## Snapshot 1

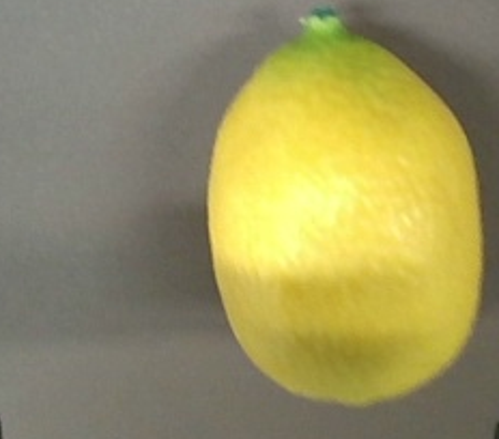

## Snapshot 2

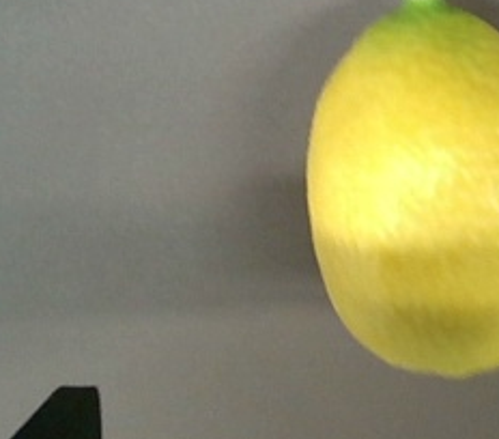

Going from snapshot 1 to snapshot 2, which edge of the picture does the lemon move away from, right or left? left
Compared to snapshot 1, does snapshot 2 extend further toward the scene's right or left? left
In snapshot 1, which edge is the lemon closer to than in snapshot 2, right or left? left
